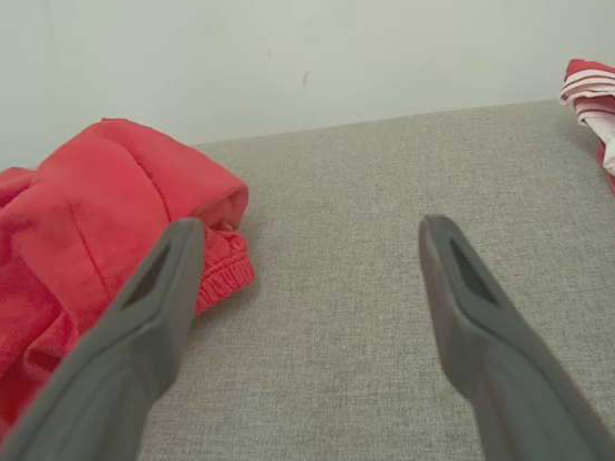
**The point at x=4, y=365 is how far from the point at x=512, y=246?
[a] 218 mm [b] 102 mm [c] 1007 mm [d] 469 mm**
a

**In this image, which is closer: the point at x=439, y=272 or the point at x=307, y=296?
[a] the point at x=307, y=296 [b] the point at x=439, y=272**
b

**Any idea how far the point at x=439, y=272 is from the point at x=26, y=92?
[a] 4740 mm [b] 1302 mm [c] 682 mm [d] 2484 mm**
c

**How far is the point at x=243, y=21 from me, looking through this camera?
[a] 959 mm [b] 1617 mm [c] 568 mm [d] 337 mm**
c

